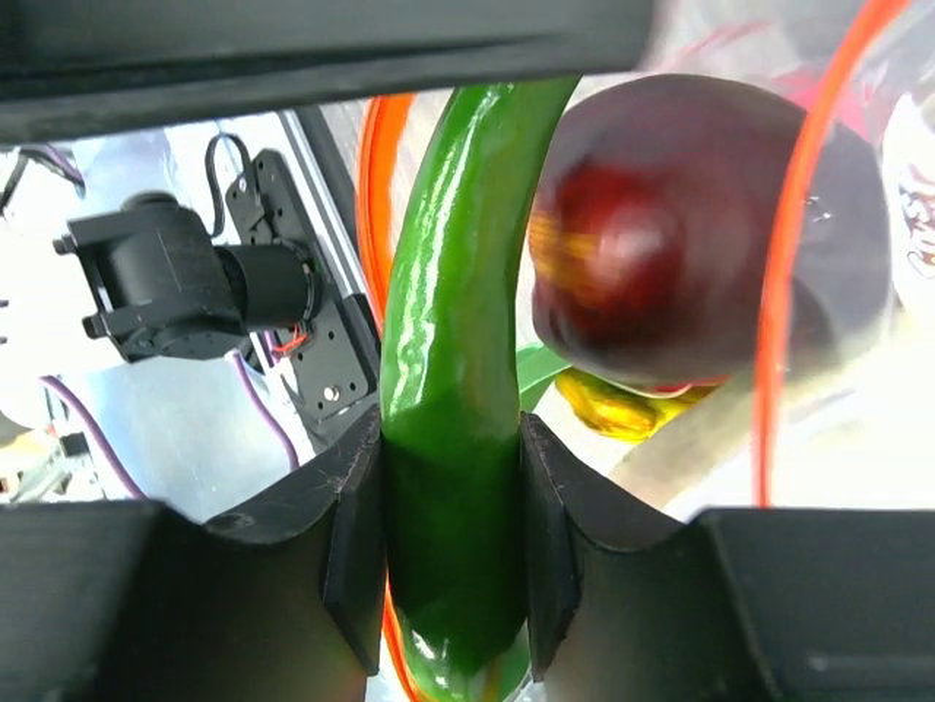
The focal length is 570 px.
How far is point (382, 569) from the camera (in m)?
0.115
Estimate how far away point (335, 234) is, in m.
0.412
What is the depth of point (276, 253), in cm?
39.6
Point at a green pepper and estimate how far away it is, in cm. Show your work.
Location: (449, 394)
Endpoints: (381, 376), (518, 389)
Apparent span = sqrt((518 - 381)^2 + (389 - 376)^2) = 138 px
Real span: about 2.8 cm
Depth = focal length * real span / apparent span = 570 * 2.8 / 138 = 11.6 cm
